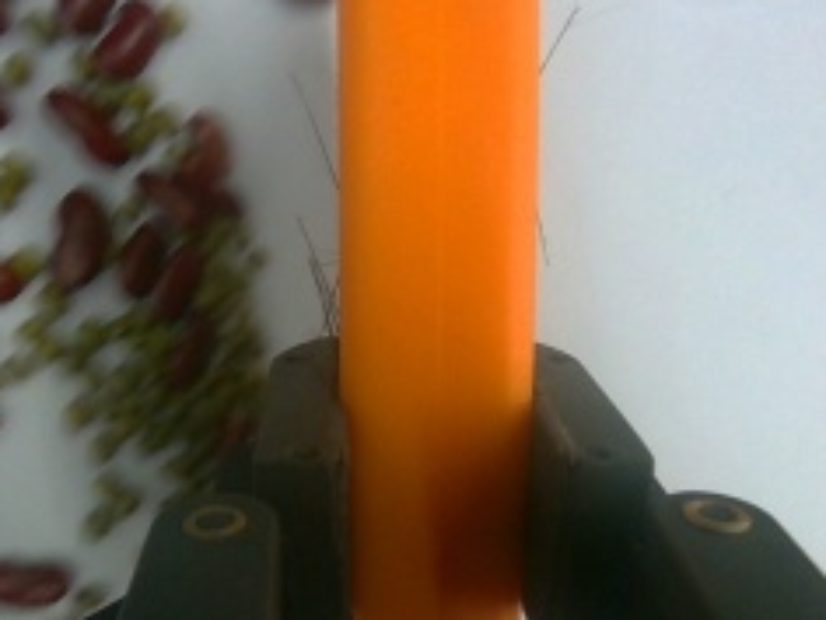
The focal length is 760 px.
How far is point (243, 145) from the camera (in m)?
0.149
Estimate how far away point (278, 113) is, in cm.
15.3
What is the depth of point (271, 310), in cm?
15.4
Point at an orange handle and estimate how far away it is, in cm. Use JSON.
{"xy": [439, 50], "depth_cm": 6.8}
